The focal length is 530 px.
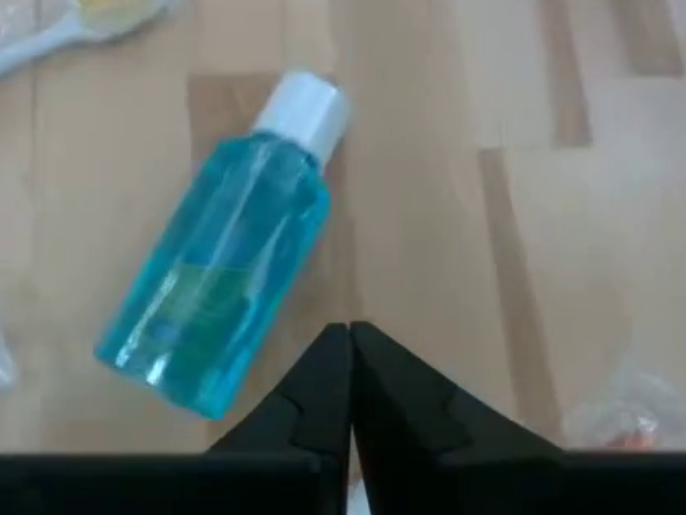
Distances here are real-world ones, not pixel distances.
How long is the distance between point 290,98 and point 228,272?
2.03 inches

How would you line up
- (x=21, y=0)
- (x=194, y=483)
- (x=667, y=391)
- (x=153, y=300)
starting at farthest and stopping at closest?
(x=667, y=391) > (x=21, y=0) > (x=153, y=300) > (x=194, y=483)

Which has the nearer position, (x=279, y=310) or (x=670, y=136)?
(x=279, y=310)

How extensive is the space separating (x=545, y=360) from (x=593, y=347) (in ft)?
0.058

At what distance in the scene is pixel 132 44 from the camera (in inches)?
5.94

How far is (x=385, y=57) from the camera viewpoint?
0.561 ft

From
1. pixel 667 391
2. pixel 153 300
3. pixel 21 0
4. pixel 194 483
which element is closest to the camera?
pixel 194 483

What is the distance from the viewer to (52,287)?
0.135 meters

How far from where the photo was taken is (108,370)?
0.441ft

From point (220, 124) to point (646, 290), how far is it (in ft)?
0.478

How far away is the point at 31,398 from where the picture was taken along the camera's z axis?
129 millimetres

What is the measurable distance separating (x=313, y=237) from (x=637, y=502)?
0.111m

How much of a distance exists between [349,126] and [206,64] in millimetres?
47

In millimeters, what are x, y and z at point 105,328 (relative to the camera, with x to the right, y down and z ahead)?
(-63, 19, 136)

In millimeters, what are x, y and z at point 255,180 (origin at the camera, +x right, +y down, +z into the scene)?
(-23, -20, 133)

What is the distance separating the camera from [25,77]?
141mm

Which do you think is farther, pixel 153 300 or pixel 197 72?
pixel 197 72

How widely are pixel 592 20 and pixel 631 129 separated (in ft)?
0.139

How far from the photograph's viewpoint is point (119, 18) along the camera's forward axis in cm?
14.6

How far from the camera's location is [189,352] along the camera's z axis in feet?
0.407

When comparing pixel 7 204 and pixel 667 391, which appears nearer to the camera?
pixel 7 204

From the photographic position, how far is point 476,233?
0.549 feet

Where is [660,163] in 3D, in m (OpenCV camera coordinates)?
(0.110, -0.033, 0.189)
